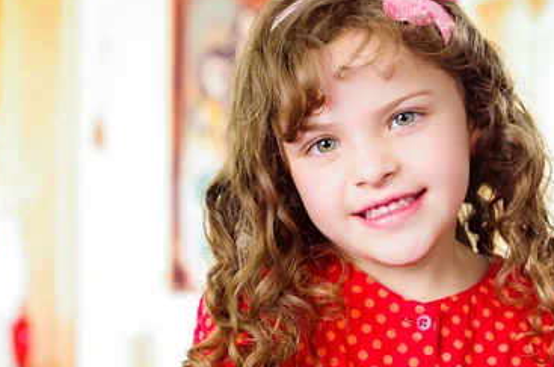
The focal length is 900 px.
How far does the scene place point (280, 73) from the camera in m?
1.07

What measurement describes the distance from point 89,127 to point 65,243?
596 millimetres

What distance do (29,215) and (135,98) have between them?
2.59 feet

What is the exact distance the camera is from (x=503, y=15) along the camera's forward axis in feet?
18.6

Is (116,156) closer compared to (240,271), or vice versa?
(240,271)

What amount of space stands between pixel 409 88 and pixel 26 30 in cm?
379

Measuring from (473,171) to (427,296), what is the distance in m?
0.25

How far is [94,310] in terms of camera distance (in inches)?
179

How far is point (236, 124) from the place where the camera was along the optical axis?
3.96 ft

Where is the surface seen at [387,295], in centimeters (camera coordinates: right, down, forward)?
(14, 14, 116)

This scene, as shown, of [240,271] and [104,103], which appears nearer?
[240,271]

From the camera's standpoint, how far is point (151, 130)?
15.4 feet

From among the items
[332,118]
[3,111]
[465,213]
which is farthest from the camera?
[3,111]

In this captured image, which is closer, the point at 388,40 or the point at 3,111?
the point at 388,40

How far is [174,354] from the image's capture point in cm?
478

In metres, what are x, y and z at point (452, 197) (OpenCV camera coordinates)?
(0.20, 0.02, 1.05)

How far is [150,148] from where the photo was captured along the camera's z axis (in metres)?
4.69

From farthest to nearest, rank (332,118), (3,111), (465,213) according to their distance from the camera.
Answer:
(3,111), (465,213), (332,118)

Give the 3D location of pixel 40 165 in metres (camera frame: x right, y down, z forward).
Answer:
(-1.18, -0.09, 4.50)

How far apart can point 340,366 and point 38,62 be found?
3.72m

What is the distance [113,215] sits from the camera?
15.1 feet

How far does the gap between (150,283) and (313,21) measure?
147 inches

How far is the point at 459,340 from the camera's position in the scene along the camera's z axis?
1137 mm
